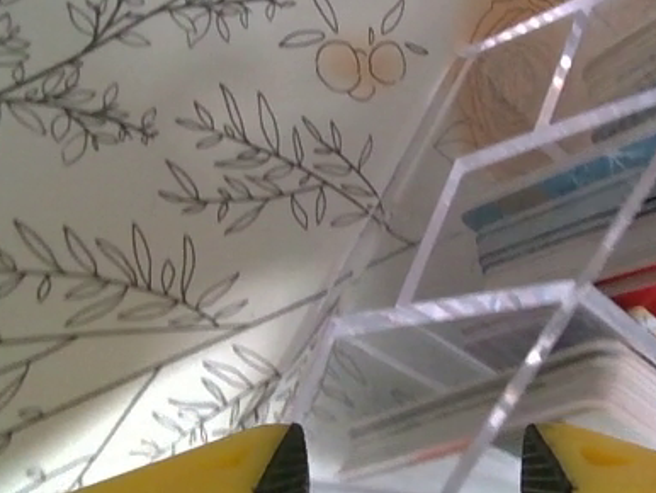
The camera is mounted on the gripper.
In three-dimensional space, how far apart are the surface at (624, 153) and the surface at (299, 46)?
Roughly 2.3 inches.
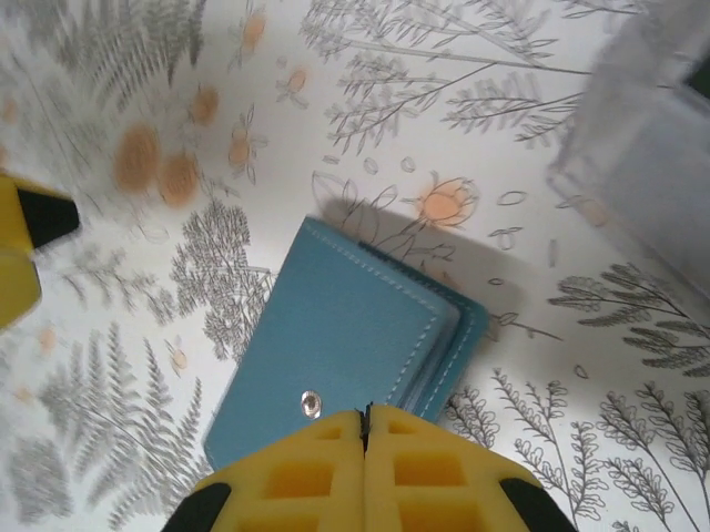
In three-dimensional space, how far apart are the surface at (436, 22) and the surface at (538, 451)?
Roughly 5.9 inches.
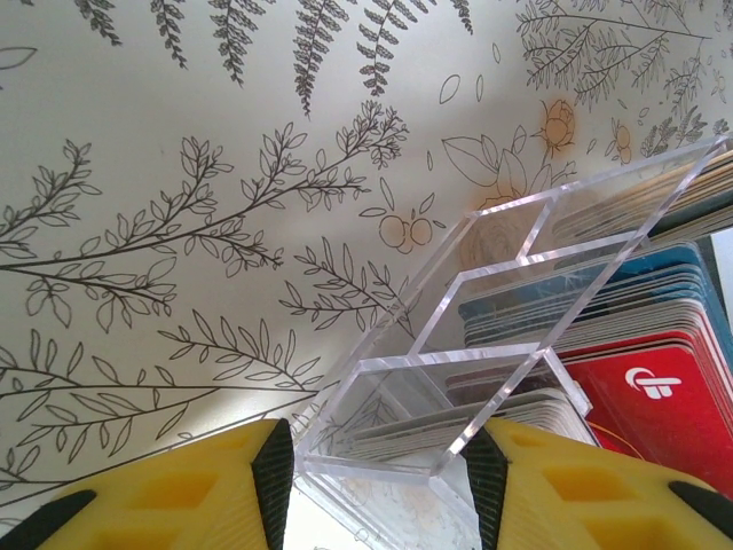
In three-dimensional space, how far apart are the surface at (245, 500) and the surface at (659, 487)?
Roughly 2.3 inches.
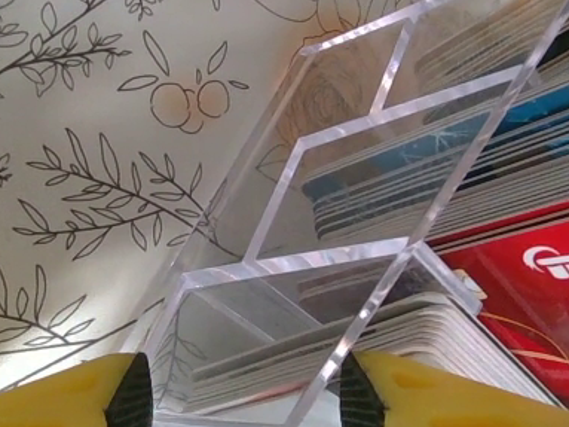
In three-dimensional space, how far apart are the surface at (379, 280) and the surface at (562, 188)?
Roughly 1.3 inches.
